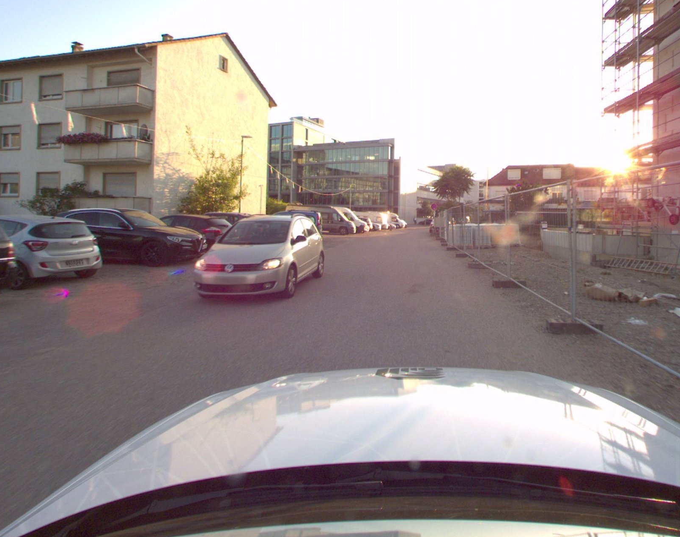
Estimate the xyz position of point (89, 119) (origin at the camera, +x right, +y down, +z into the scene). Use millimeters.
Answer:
(-13649, -8304, 24374)

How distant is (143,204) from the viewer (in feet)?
73.5

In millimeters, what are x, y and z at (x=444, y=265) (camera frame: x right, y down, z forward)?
(3347, -91, 12630)

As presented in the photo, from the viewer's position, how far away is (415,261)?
13791 millimetres

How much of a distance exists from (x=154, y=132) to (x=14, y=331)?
1821 centimetres

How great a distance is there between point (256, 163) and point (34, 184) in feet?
40.3

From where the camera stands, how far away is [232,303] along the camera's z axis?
7836 mm

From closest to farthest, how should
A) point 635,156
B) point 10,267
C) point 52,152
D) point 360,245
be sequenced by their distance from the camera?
point 10,267
point 635,156
point 360,245
point 52,152

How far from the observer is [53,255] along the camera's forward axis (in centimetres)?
1004

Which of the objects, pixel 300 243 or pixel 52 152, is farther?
pixel 52 152

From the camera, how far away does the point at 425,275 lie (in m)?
10.4

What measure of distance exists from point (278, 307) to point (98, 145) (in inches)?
785

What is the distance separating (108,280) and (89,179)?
16.8m

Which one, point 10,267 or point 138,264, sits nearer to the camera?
point 10,267

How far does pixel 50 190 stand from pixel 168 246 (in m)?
16.1

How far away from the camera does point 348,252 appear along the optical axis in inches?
721

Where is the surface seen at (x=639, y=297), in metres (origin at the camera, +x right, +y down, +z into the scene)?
(5.17, 0.54, 6.47)

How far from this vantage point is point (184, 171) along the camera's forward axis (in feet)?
79.2

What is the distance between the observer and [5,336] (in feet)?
20.5

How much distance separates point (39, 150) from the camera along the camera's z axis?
2573 cm

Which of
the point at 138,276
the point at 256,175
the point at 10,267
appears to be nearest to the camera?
the point at 10,267

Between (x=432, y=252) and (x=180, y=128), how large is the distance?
51.6ft
